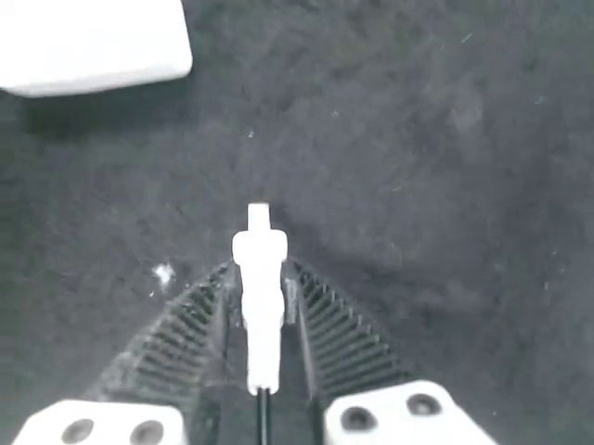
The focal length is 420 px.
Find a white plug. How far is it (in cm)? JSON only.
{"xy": [258, 246], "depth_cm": 11.7}
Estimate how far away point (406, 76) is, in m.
0.131
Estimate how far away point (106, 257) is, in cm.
12.4
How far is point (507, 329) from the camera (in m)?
0.143
